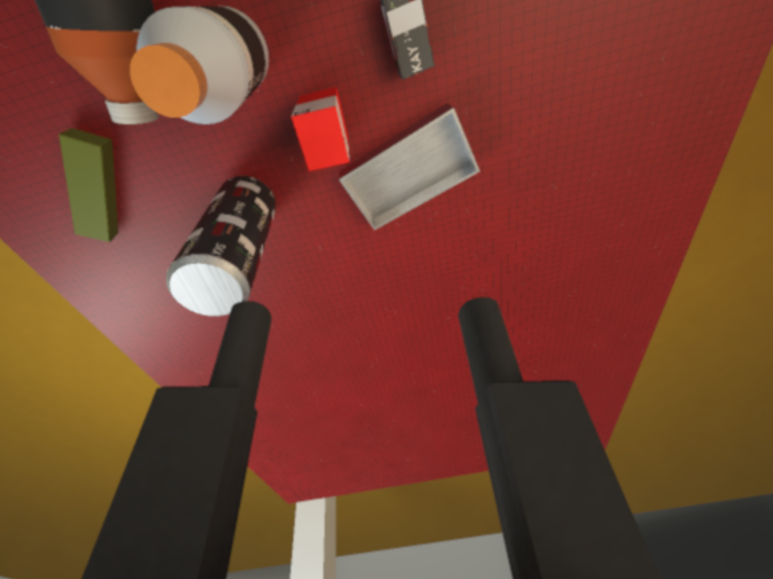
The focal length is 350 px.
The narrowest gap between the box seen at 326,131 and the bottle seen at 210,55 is 29 millimeters.
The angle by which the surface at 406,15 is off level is 0°.
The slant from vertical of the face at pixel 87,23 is 78°.
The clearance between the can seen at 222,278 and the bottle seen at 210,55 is 66 millimeters.
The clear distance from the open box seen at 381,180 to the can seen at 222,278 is 66 millimeters.
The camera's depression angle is 49°.
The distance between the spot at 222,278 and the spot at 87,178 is 180 millimeters.
